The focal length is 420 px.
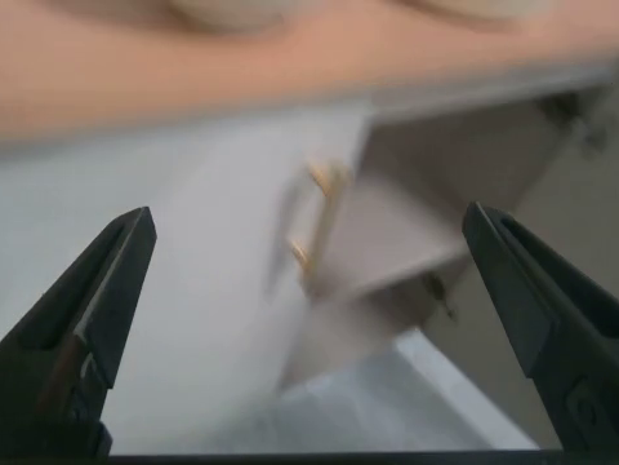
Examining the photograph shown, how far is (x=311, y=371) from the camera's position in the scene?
2.491 ft

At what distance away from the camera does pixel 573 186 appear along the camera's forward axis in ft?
1.939

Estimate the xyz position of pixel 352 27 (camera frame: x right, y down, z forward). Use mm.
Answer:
(25, -119, 248)

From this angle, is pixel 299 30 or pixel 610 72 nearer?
pixel 299 30

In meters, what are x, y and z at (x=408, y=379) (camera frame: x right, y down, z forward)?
(0.224, 0.335, 0.972)

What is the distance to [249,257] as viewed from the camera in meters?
0.325

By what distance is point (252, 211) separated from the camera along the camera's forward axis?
0.284m

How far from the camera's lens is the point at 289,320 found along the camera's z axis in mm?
477

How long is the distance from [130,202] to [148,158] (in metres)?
0.029

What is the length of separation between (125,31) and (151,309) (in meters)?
0.193

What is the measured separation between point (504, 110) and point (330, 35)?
0.505 metres

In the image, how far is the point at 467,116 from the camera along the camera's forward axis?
27.93 inches

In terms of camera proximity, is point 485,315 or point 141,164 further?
point 485,315

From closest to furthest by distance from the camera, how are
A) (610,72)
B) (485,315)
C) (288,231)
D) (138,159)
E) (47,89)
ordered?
1. (47,89)
2. (138,159)
3. (288,231)
4. (610,72)
5. (485,315)

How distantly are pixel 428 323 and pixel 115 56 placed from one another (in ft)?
2.794

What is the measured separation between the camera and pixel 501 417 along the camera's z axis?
948 mm

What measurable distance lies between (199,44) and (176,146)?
1.99 inches

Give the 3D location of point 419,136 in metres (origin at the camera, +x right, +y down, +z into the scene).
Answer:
(0.204, -0.179, 0.801)

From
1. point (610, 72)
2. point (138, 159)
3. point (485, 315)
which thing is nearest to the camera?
point (138, 159)

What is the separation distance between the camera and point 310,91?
0.729ft

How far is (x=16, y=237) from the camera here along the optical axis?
0.651 feet

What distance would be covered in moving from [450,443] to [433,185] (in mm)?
545

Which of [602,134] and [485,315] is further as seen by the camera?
[485,315]
